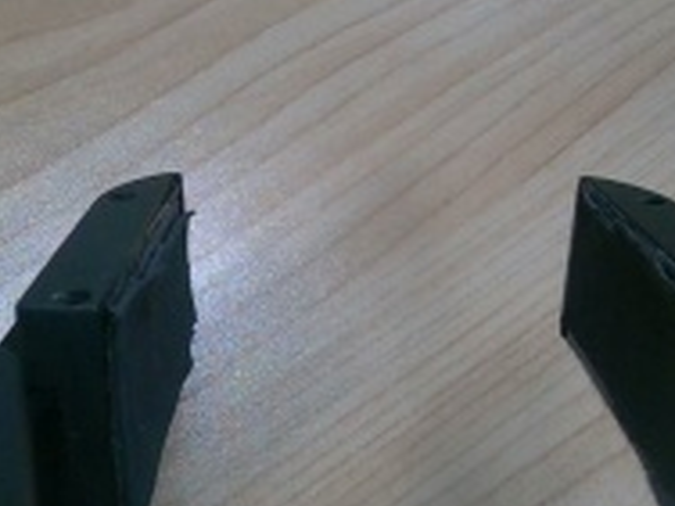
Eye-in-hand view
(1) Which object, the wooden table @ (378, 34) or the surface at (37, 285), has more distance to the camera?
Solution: The wooden table @ (378, 34)
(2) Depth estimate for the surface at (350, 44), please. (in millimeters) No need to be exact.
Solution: Approximately 155 mm
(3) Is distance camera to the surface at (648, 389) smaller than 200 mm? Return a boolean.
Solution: True
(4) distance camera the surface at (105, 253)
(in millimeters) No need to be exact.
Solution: Approximately 82 mm
